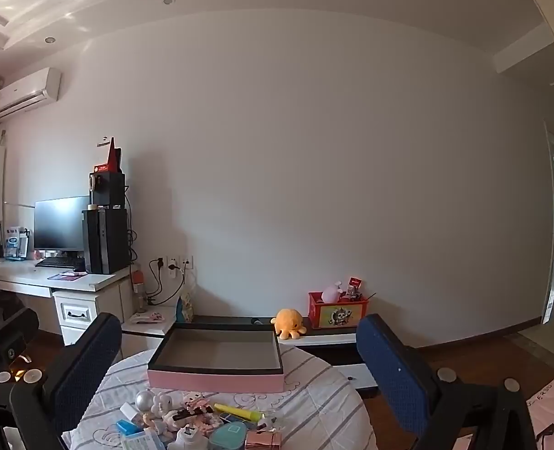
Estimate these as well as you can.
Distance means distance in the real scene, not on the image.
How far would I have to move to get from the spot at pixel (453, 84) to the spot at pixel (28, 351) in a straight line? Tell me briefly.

approx 13.3 ft

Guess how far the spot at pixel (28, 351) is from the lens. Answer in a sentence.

The camera is 4.5 ft from the spot at pixel (28, 351).

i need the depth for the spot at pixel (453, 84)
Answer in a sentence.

Its depth is about 5.9 ft.

